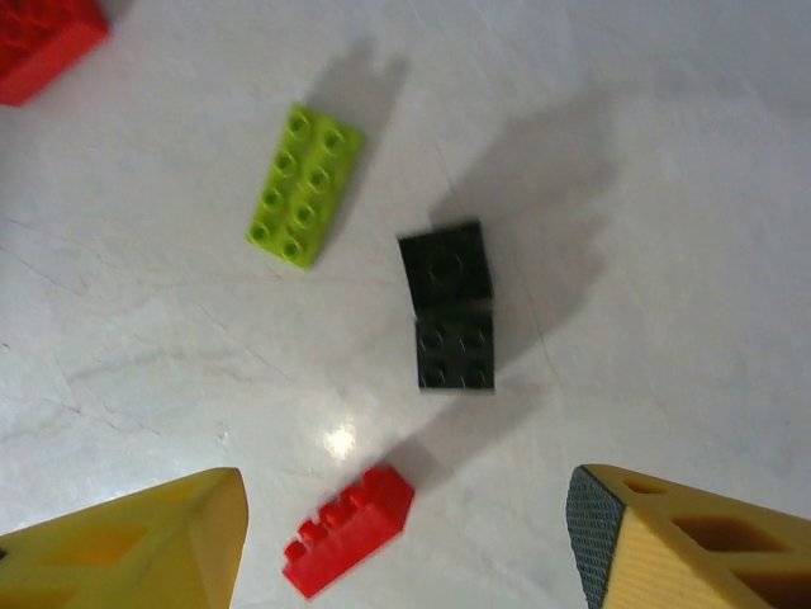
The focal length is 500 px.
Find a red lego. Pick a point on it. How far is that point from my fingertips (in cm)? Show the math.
Where the fingertips would meet: pixel (407, 494), depth ≈ 9.3 cm
Red lego: pixel (368, 514), depth ≈ 21.3 cm
Forward = object depth - fingertip depth = 21.3 - 9.3 = 12.0 cm
Right of the fingertips ≈ -1.5 cm
Down from the fingertips ≈ 5.4 cm
Straight-line distance = √(forward² + right² + down²) = √(12.0² + (-1.5)² + 5.4²) = 13.2 cm
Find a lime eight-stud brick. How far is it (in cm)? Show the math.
Pixel: (319, 146)
Opposite edges: (275, 254), (331, 118)
Span in the image = √((331 - 275)² + (254 - 118)²) = 147 px
Real span ≈ 6.2 cm
Depth = focal length × real span / span in the image = 500 × 6.2 / 147 = 21.1 cm
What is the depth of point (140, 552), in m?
0.062
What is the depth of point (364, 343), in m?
0.229
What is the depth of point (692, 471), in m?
0.211
